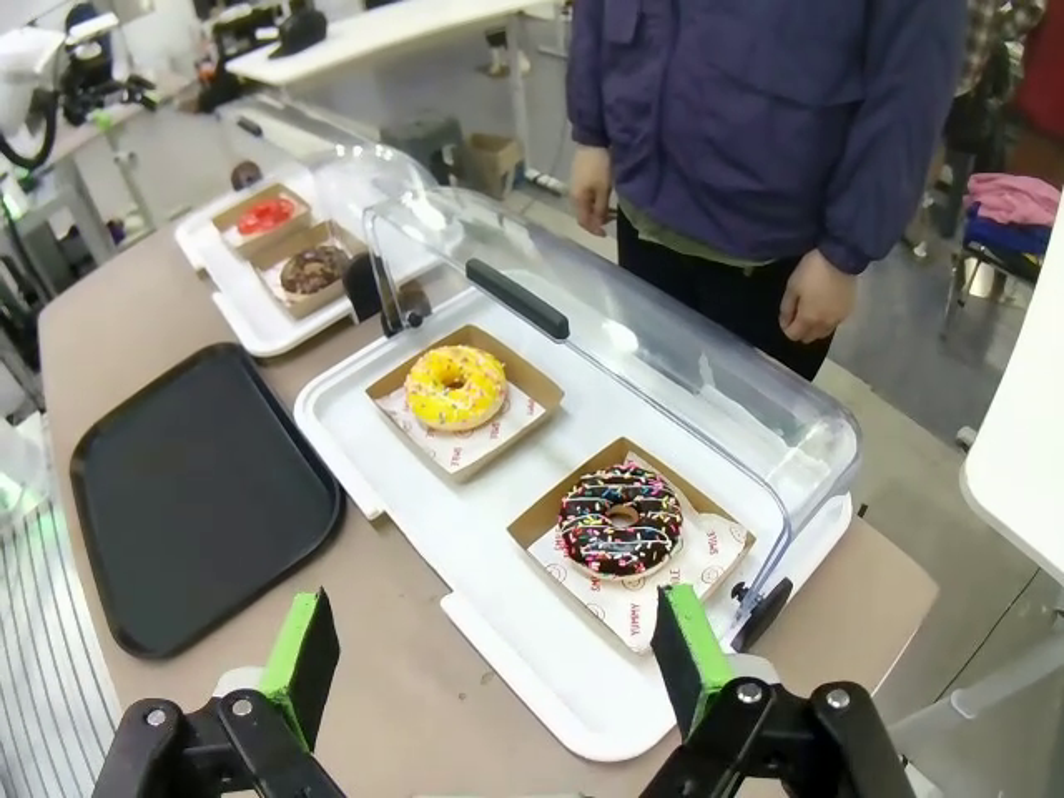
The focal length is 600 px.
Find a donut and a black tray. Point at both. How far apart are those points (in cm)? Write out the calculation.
Donut: pixel (625, 491), depth ~ 44.9 cm
Black tray: pixel (205, 497), depth ~ 52.7 cm
Gap in the image plane ~ 39.3 cm
Depth gap = 52.7 - 44.9 = 7.8 cm
Distance = sqrt(gap in the image plane**2 + depth gap**2) = sqrt(39.3**2 + 7.8**2) = 40.1 cm
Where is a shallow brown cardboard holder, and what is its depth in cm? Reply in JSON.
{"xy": [522, 374], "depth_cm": 56.0}
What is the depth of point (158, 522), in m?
0.512
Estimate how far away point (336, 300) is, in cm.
69.1
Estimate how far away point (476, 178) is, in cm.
221.9
